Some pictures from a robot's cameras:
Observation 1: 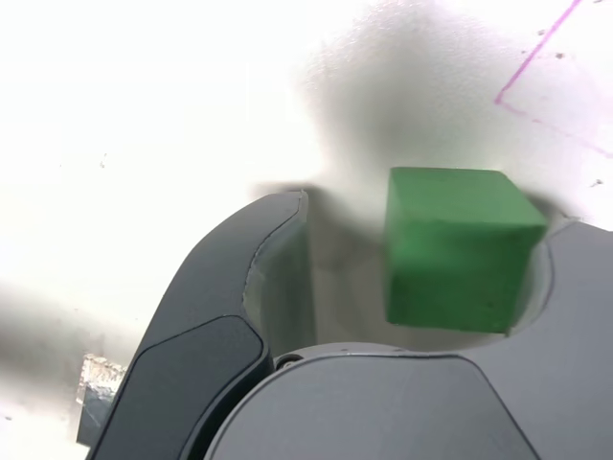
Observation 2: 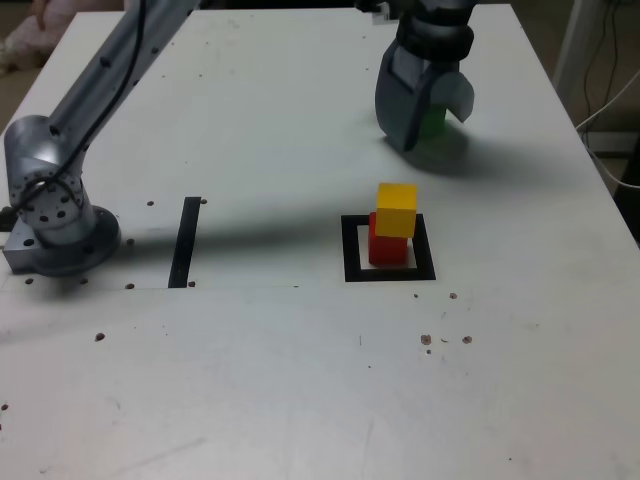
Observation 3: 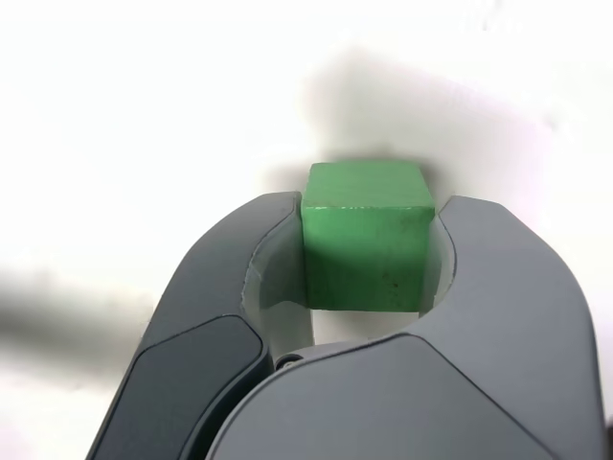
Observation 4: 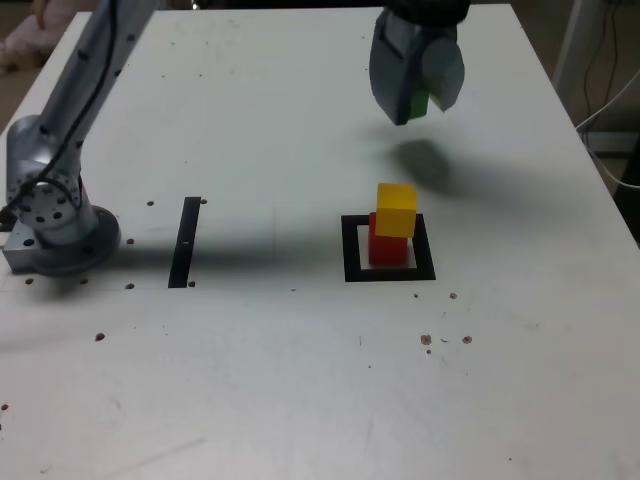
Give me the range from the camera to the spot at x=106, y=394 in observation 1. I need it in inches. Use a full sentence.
The distance from the camera to the spot at x=106, y=394 in observation 1 comes out to 9.5 in.

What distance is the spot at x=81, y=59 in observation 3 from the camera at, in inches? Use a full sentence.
The spot at x=81, y=59 in observation 3 lies at roughly 7.1 in from the camera.

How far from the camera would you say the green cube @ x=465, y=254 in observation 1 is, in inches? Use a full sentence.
The distance from the camera to the green cube @ x=465, y=254 in observation 1 comes out to 4.1 in.

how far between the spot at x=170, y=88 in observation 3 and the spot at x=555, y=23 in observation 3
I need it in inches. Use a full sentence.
The spot at x=170, y=88 in observation 3 and the spot at x=555, y=23 in observation 3 are 6.9 in apart.

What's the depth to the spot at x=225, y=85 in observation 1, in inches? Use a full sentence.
In camera coordinates, the spot at x=225, y=85 in observation 1 has a depth of 5.2 in.

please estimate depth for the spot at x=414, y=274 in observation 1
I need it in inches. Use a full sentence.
From the look of it, the spot at x=414, y=274 in observation 1 is 4.4 in from the camera.

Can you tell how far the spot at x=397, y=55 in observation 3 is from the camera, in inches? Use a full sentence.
The spot at x=397, y=55 in observation 3 lies at roughly 6.5 in from the camera.

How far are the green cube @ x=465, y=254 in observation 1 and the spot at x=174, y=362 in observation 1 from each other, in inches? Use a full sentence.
Going straight from the green cube @ x=465, y=254 in observation 1 to the spot at x=174, y=362 in observation 1 covers 3.2 in.

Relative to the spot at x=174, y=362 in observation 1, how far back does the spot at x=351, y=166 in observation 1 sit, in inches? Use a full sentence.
Subtracting the depth of the spot at x=174, y=362 in observation 1 from that of the spot at x=351, y=166 in observation 1 gives 2.9 in.

